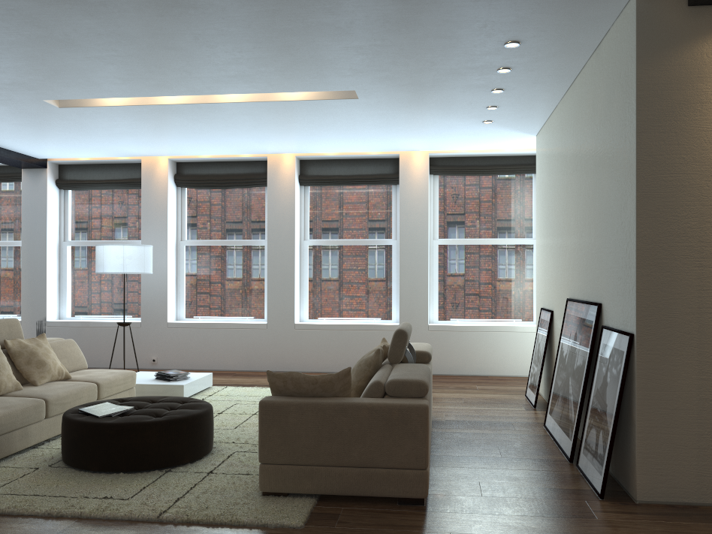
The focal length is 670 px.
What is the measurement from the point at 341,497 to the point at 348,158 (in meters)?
6.16

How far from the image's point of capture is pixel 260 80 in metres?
5.72

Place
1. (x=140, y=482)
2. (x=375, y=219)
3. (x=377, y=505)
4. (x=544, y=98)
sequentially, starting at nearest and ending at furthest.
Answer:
(x=377, y=505) < (x=140, y=482) < (x=544, y=98) < (x=375, y=219)

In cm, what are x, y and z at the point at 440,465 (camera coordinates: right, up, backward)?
(59, -139, -465)

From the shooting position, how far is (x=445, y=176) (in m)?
9.37

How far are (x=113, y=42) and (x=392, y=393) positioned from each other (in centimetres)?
318

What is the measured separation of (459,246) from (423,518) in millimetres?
6009

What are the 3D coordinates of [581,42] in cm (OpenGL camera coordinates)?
(161, 160, -477)

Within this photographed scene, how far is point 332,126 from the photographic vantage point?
7.44 meters

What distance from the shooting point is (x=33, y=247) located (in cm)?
972

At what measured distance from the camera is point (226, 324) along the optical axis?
935cm

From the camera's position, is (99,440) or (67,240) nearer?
(99,440)

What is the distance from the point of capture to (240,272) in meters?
9.68

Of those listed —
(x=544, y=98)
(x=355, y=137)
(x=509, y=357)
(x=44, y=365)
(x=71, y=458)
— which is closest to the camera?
(x=71, y=458)

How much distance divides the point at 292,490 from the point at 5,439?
2.23m

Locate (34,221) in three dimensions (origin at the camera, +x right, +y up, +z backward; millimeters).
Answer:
(-4673, 666, -9719)

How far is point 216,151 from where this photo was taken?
8.91m

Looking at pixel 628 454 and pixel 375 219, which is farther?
pixel 375 219

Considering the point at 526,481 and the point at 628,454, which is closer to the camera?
the point at 628,454

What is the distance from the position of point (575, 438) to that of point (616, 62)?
8.46 ft

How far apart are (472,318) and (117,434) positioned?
5.85 meters

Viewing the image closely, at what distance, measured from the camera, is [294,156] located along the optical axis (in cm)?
927

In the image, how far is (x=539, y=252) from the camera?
7.61m
